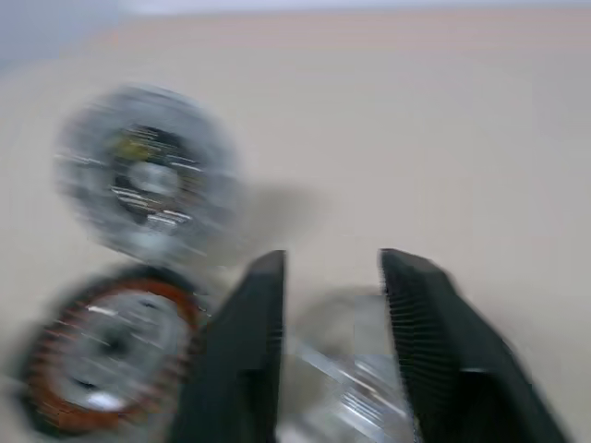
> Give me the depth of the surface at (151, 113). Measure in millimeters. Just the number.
179
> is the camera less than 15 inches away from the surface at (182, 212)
Yes.
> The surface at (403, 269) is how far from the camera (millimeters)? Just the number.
86
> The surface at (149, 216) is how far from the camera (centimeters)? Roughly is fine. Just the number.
20
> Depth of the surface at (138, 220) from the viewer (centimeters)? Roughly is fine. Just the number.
20
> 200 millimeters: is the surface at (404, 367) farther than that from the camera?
No.
